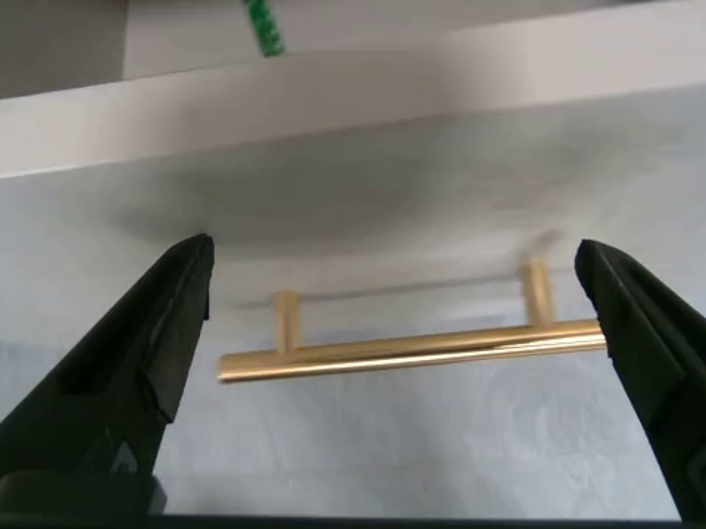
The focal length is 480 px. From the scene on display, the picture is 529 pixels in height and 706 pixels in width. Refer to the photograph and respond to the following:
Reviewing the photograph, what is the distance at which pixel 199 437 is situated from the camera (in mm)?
651

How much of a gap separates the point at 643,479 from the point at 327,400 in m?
0.394

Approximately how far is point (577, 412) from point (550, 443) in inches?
1.99

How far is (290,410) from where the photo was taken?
25.16 inches

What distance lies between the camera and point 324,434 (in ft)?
2.050

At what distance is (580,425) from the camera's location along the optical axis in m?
0.584

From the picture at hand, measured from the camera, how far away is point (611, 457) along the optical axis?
0.571 m

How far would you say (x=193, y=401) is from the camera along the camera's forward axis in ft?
2.169

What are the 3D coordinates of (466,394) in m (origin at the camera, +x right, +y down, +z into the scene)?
(0.145, 0.166, 0.611)

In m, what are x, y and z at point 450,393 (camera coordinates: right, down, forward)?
(0.125, 0.165, 0.614)

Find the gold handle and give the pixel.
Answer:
(408, 350)

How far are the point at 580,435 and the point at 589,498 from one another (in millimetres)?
73

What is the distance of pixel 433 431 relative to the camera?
0.606 metres

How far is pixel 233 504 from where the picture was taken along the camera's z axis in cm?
62.1

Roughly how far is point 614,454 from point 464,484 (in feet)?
0.603
